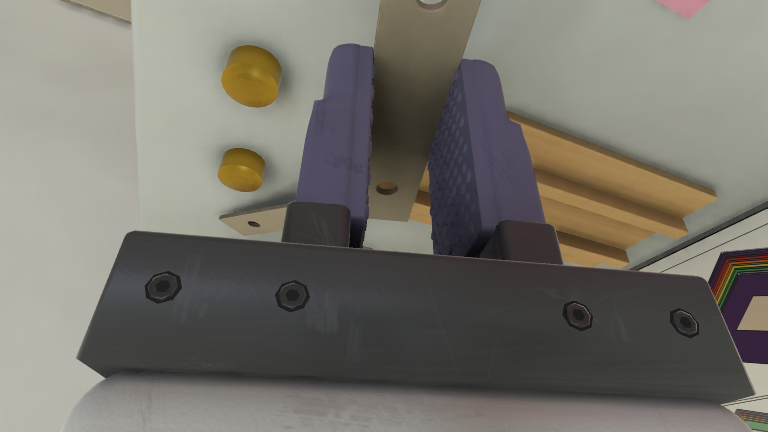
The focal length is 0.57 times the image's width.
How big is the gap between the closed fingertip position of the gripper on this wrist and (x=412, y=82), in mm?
12

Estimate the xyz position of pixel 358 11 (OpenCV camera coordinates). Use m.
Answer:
(-0.009, -0.074, 0.160)

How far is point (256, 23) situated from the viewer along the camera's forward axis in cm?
16.5

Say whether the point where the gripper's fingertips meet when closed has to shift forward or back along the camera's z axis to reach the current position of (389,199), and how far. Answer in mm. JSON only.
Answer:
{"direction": "forward", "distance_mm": 32}

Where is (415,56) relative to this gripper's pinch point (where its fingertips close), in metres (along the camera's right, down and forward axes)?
(0.002, -0.008, -0.018)

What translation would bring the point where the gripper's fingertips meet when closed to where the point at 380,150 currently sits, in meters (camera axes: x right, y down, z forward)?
(-0.007, 0.011, 0.011)

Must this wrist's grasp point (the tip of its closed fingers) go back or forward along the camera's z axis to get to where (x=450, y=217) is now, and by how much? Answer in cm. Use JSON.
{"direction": "back", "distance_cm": 2.0}

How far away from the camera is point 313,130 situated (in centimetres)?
9.1

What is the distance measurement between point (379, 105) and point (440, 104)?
0.017m

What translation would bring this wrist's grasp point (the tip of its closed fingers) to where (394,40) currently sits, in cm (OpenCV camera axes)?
(-0.3, -1.1, -2.1)

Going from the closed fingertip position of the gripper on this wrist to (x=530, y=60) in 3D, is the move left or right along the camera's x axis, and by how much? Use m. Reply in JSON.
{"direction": "right", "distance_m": 0.052}

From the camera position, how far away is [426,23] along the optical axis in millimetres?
102

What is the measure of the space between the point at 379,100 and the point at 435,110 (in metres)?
0.016

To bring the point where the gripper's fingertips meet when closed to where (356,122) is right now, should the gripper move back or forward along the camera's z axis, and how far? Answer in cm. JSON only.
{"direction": "back", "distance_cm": 3.3}

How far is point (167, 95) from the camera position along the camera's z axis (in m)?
0.194

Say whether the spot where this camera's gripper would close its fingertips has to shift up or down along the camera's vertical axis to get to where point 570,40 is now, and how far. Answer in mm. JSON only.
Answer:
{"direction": "up", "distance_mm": 35}

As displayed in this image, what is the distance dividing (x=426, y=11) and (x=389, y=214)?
8.2cm

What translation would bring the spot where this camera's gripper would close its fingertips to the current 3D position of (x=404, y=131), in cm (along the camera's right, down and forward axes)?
(0.0, 0.6, 0.4)

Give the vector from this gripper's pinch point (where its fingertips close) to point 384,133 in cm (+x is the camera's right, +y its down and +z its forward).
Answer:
(-0.6, 0.7, 0.4)

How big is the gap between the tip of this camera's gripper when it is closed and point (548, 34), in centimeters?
7.7
